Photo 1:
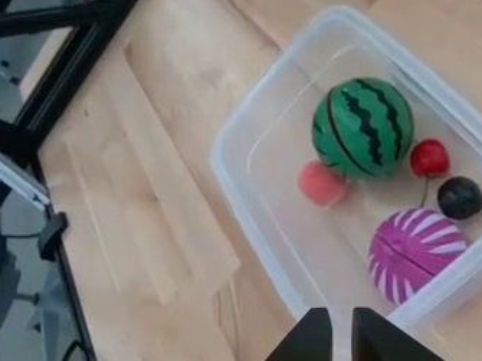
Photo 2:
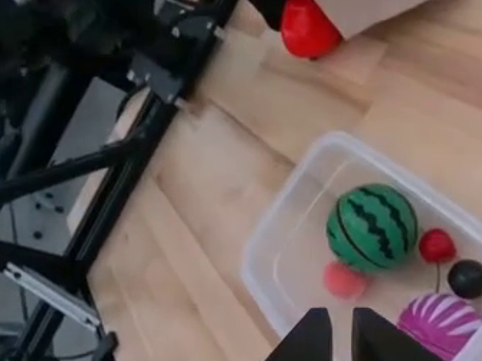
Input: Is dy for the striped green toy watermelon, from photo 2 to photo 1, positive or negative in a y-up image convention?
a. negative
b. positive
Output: b. positive
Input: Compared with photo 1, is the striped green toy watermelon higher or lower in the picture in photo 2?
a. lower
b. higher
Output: a. lower
